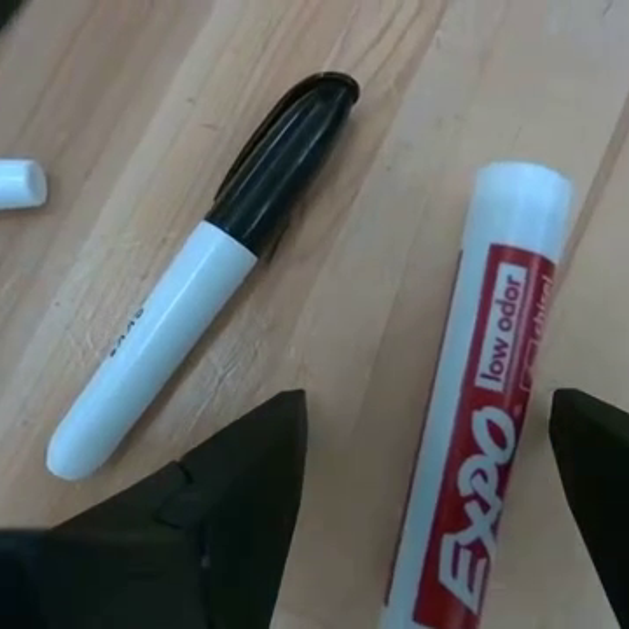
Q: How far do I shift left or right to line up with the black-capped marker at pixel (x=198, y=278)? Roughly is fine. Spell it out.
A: Forty-one millimetres to the left.
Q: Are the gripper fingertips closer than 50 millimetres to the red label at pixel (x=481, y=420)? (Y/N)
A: Y.
